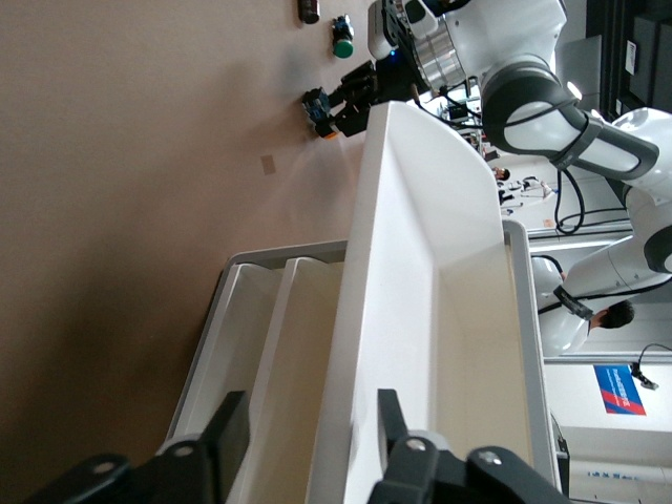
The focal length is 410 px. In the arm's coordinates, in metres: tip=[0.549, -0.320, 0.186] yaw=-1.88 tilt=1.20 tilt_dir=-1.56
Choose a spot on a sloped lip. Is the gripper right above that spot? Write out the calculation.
Sloped lip: at (348, 348)
Going straight down, the gripper lands at: (18, 394)
Offset right in the picture ≈ -0.007 m (measured in the arm's xy plane; from this camera angle, the point appears right of the landing spot)
Offset up in the picture ≈ 0.024 m
Picture right, in the arm's axes = (cos(yaw), sin(yaw)) = (cos(-1.88), sin(-1.88)) = (-0.304, -0.953)
Picture up, in the arm's axes = (-sin(yaw), cos(yaw)) = (0.953, -0.304)
Move = offset right × picture right + offset up × picture up = -0.007 × (-0.304, -0.953) + 0.024 × (0.953, -0.304) = (0.025, -0.001) m
New position = tip + move = (0.549, -0.320) + (0.025, -0.001) = (0.574, -0.321) m
Distance to move = √(0.025² + (-0.001)²) = 0.025 m
Lined up (within 0.02 m)? 0.025 ≥ 0.02, so no
